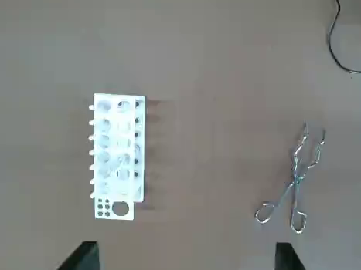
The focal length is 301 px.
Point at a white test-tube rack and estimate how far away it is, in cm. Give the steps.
Position in the image: (117, 157)
Opposite edges: (117, 95), (117, 219)
Apparent size = 219 − 95 = 124 px
Actual size ≈ 22.2 cm
Depth = focal length × actual size / apparent size = 301 × 22.2 / 124 = 53.9 cm
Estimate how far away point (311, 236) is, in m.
0.656
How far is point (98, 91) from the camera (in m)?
0.590
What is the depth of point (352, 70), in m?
0.586
